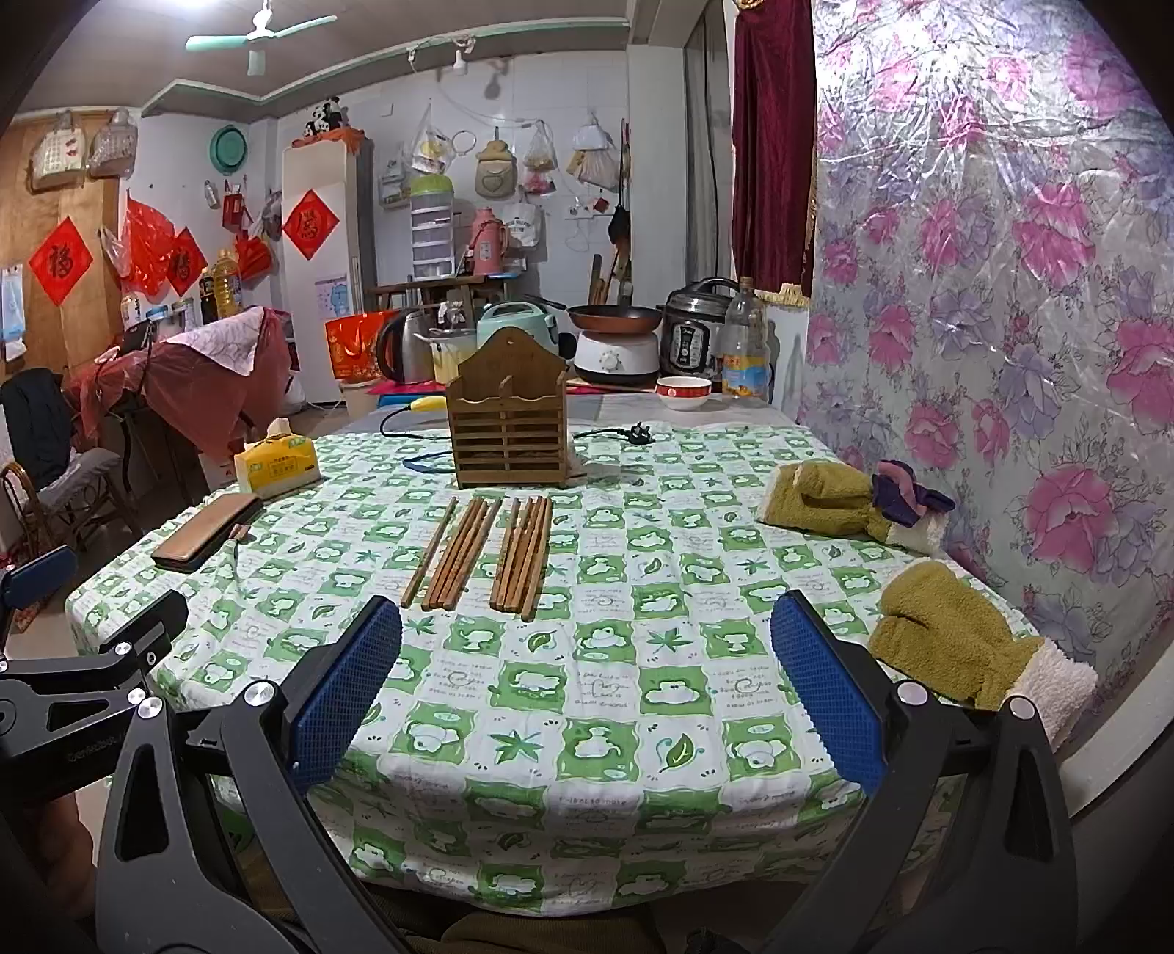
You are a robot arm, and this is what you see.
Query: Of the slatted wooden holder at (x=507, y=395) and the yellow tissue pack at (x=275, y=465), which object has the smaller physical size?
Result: the yellow tissue pack
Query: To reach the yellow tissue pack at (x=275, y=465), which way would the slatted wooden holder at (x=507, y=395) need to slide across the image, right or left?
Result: left
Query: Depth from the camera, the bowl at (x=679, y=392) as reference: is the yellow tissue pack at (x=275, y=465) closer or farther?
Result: closer
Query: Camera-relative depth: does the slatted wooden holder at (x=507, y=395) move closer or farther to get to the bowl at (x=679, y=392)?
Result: farther
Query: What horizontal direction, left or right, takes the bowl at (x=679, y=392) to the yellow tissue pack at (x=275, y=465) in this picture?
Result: left
